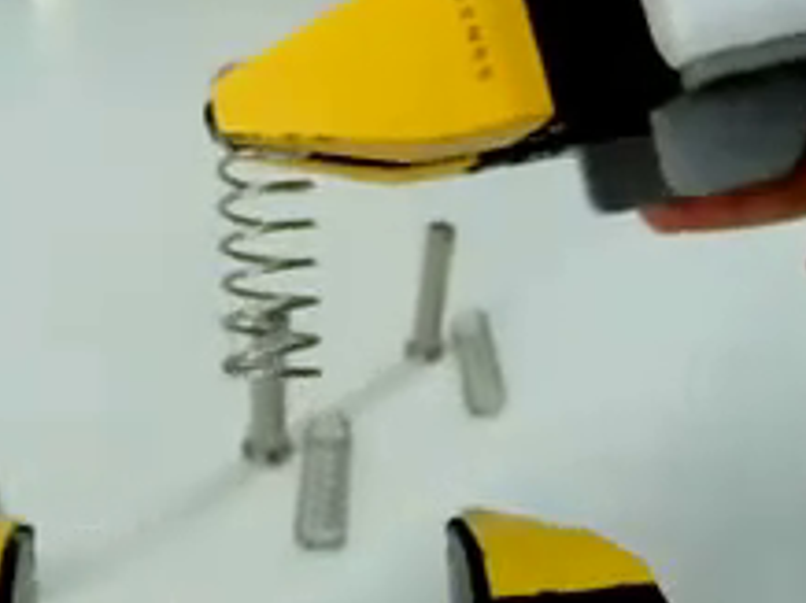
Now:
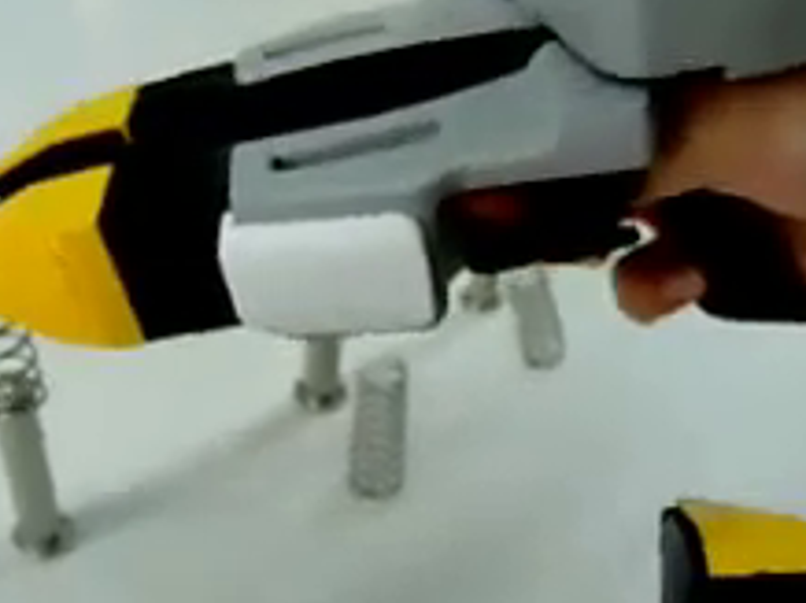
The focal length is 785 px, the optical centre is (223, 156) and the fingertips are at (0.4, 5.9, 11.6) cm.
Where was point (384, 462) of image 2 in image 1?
[331, 514]
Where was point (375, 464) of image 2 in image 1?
[322, 516]
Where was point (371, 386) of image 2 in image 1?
[317, 441]
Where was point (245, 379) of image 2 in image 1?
[196, 438]
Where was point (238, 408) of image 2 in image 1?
[187, 468]
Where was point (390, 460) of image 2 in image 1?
[336, 512]
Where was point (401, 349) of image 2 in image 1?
[344, 404]
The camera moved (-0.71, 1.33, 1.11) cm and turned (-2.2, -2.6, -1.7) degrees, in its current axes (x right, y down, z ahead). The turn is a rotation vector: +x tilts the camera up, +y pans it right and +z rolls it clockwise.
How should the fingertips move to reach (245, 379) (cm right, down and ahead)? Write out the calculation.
In image 1: (196, 438)
Lens distortion: too large to triangulate
Estimated depth ≈ 25.6 cm
Right of the camera ≈ 0.7 cm
Down from the camera ≈ 7.5 cm
Offset = (right, down, depth) − fingertips = (0.7, 7.5, 25.6) − (0.4, 5.9, 11.6) = (0.3, 1.6, 14.0) cm
If I closed now, would that point be between the fingertips? no
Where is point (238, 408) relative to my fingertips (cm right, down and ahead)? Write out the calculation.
In image 1: (187, 468)
Lens distortion: too large to triangulate
Estimated depth ≈ 24.3 cm
Right of the camera ≈ 0.5 cm
Down from the camera ≈ 8.1 cm
Offset = (right, down, depth) − fingertips = (0.5, 8.1, 24.3) − (0.4, 5.9, 11.6) = (0.1, 2.2, 12.7) cm
If I closed now, would that point be between the fingertips? no
